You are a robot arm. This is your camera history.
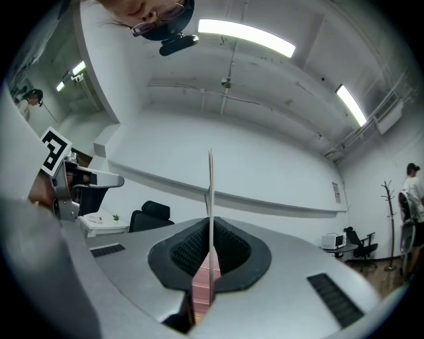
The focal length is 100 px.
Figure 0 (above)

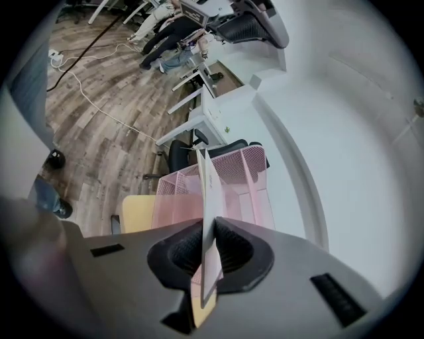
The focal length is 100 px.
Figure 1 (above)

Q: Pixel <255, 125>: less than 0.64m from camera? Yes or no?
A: no
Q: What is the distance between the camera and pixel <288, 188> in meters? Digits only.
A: 0.87
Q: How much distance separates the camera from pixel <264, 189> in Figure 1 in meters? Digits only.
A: 0.40
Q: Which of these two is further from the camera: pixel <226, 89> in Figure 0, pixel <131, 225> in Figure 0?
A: pixel <226, 89> in Figure 0
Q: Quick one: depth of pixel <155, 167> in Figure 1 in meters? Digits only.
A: 1.07
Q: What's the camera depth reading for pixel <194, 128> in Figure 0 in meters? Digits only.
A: 1.70
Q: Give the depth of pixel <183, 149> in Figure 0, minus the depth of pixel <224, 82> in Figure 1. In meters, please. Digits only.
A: -0.88
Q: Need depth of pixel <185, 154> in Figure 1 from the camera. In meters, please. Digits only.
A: 0.94
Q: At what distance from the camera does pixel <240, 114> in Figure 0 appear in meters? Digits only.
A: 1.95
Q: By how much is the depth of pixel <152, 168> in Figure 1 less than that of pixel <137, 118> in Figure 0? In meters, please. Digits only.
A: 0.67
